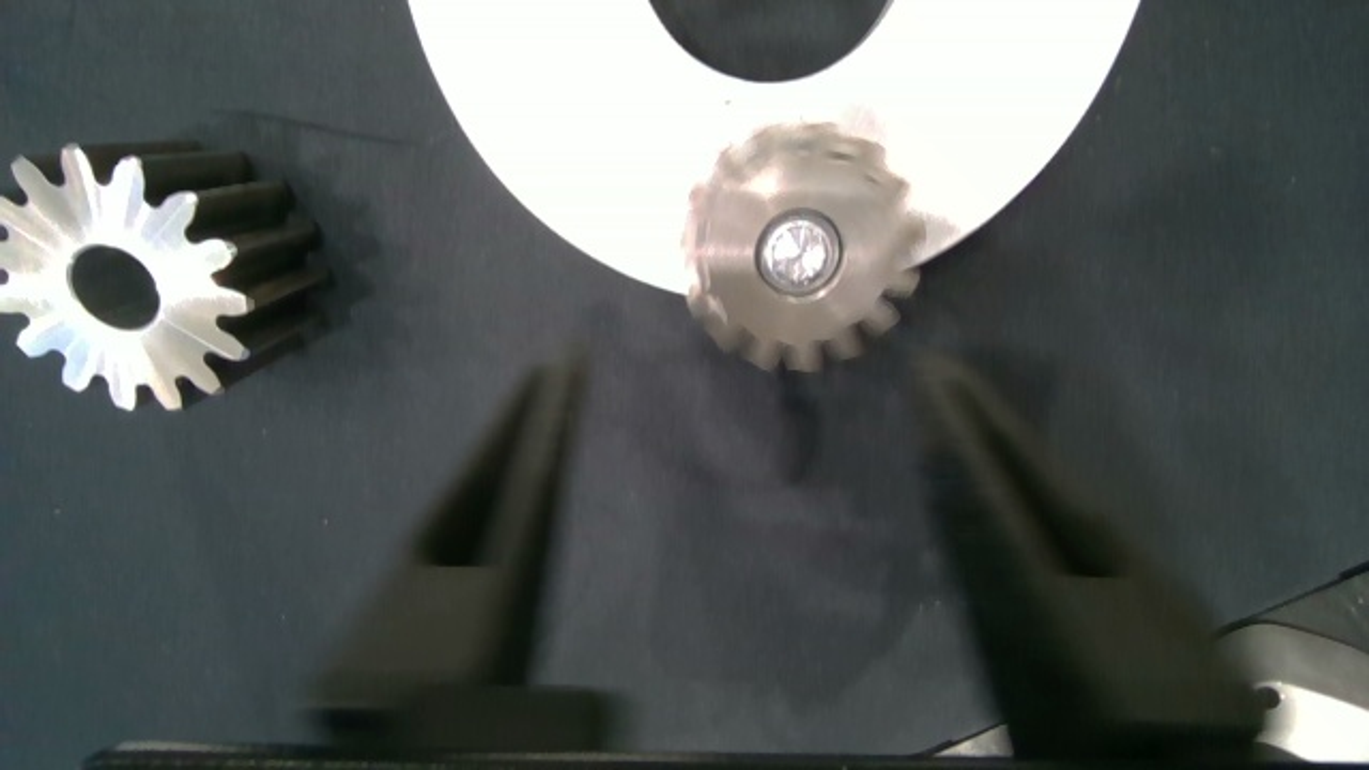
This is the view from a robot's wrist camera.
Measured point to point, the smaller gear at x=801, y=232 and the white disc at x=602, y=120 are 49mm apart.
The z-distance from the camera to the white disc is 136mm.
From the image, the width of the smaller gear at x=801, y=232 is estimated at 39mm.
